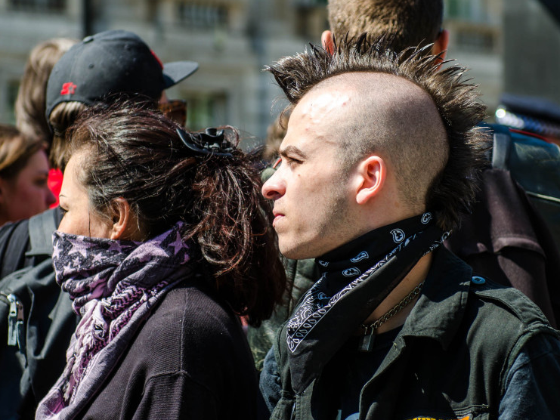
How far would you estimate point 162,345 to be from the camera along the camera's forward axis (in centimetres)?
406

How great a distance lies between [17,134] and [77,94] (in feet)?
7.55

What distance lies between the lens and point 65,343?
469 cm

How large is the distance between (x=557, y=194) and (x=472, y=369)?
182cm

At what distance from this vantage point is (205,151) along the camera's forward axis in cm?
471

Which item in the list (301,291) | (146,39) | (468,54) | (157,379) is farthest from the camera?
(468,54)

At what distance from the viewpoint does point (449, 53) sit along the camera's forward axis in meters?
39.9

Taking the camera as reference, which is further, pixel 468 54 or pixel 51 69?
pixel 468 54

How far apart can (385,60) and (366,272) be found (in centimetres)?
65

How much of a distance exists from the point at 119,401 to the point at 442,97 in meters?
1.03

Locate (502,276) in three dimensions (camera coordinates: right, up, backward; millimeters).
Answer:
(585, -176, -4538)

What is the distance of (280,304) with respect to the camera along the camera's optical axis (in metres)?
4.82

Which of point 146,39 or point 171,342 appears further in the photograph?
point 146,39

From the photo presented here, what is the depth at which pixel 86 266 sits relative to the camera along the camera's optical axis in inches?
175

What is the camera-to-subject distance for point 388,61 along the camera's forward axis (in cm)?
408

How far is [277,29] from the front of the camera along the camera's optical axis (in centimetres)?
4031

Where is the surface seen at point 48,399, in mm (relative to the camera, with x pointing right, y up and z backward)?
(-593, -485, -4426)

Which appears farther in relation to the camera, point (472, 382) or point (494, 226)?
point (494, 226)

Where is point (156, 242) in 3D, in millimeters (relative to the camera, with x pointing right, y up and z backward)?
(-319, -83, -4440)

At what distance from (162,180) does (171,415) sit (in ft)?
2.83

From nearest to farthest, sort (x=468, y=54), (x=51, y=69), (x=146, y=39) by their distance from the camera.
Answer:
(x=51, y=69) < (x=146, y=39) < (x=468, y=54)

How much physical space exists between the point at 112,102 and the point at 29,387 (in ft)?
4.13

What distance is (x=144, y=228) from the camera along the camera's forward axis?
4.60 meters
